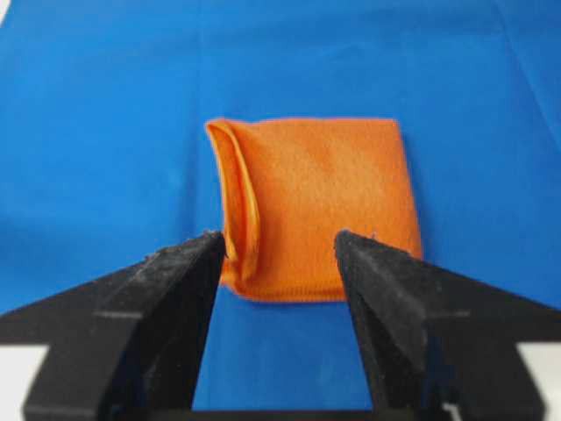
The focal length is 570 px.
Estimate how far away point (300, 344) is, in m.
0.348
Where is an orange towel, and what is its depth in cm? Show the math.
Location: (302, 180)
Edges: (224, 214), (412, 197)
Span in the image = √((412 − 224)² + (214 − 197)²) = 189 px
Actual span ≈ 12.9 cm
Distance = focal length × actual span ÷ span in the image = 570 × 12.9 ÷ 189 = 38.9 cm
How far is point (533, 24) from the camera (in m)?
0.514
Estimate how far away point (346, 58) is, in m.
0.509
